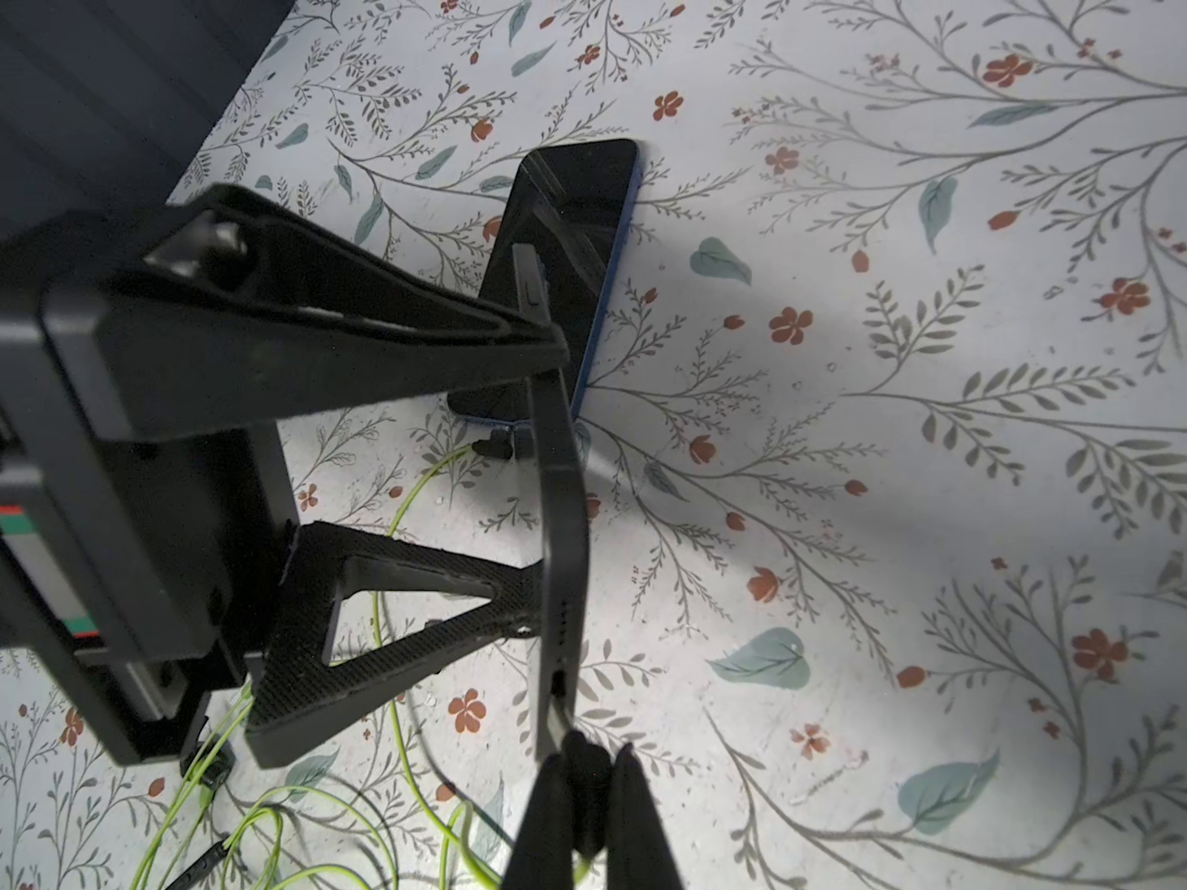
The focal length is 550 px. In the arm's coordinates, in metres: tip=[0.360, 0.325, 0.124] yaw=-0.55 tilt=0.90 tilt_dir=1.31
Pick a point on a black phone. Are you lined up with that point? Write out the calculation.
Black phone: pixel (576, 184)
Spot straight below the gripper: (601, 791)
Gap right in the picture ≈ -0.044 m
Gap up in the picture ≈ 0.243 m
Picture right, in the arm's axes = (cos(yaw), sin(yaw)) = (cos(-0.55), sin(-0.55)) = (0.853, -0.523)
Picture up, in the arm's axes = (-sin(yaw), cos(yaw)) = (0.523, 0.853)
Move = gap right × picture right + gap up × picture up = -0.044 × (0.853, -0.523) + 0.243 × (0.523, 0.853) = (0.090, 0.230) m
Target = tip + move = (0.360, 0.325) + (0.090, 0.230) = (0.450, 0.555) m
Length of the move = √(0.090² + 0.230²) = 0.247 m
Lined up (within 0.02 m)? 0.247 ≥ 0.02, so no
